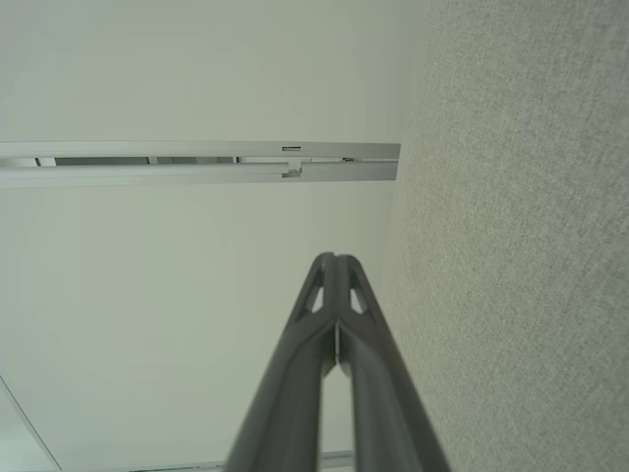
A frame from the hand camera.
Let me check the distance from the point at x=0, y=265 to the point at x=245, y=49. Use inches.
21.4 inches
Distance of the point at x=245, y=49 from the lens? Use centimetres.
51.8 centimetres
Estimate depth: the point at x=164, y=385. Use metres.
0.739 metres
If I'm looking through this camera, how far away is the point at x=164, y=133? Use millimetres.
552 millimetres
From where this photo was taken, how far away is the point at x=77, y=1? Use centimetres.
46.9 centimetres
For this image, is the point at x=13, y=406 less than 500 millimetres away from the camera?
No
